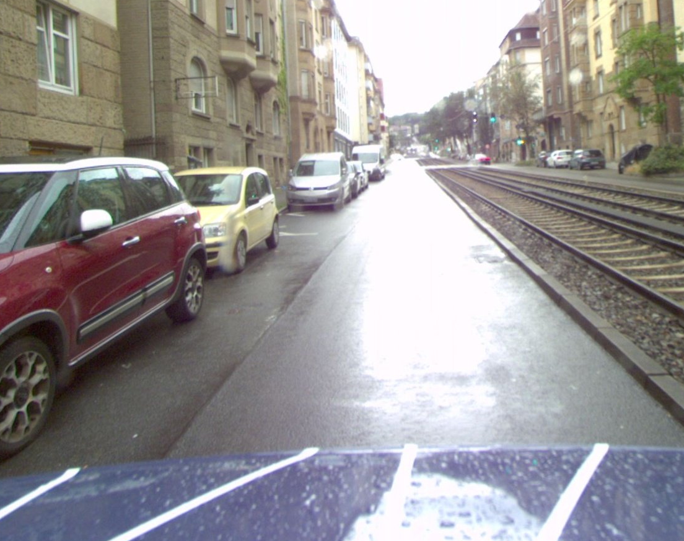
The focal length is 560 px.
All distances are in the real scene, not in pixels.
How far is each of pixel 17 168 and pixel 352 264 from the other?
20.2ft

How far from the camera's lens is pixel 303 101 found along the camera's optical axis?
3563 centimetres

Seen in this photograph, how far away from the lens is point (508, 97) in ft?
187

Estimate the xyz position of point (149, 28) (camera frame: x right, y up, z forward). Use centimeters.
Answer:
(-554, 703, 1622)

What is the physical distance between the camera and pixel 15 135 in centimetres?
1033

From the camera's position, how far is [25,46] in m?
10.4

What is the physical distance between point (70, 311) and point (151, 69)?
14302 millimetres

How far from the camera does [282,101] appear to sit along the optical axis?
97.2 ft

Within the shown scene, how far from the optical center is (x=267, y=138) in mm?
26827

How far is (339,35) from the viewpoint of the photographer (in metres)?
55.2

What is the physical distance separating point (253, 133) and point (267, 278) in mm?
17214

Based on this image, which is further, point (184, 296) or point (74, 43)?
point (74, 43)

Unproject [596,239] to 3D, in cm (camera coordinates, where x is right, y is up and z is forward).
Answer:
(490, 58, 1035)

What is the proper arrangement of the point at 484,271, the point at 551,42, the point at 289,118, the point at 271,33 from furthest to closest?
the point at 551,42 > the point at 289,118 > the point at 271,33 > the point at 484,271

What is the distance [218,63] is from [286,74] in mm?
11097

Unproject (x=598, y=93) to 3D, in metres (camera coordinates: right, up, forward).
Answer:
(21.74, 14.65, 43.38)

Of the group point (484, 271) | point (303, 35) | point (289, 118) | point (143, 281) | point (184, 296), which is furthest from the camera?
point (303, 35)

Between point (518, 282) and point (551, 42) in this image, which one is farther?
point (551, 42)

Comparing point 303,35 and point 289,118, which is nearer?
point 289,118

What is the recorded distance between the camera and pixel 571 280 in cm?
707

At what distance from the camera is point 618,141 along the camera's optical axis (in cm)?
4042

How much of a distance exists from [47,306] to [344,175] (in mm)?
14994

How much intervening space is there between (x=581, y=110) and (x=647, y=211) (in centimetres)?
3697
